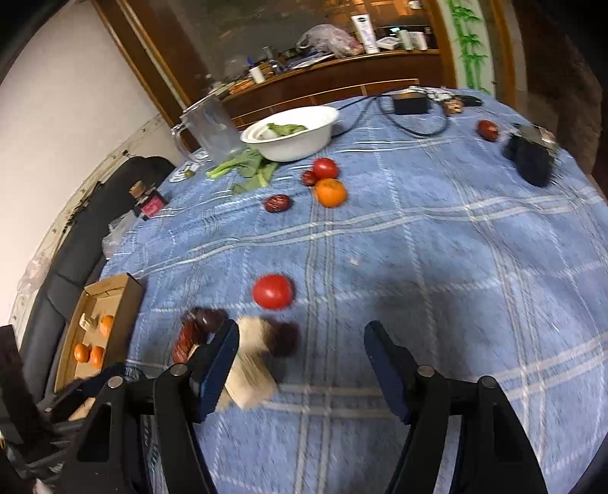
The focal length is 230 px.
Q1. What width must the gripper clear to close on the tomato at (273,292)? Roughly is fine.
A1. It measures about 3 cm.

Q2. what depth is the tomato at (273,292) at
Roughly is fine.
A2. It's 18 cm away.

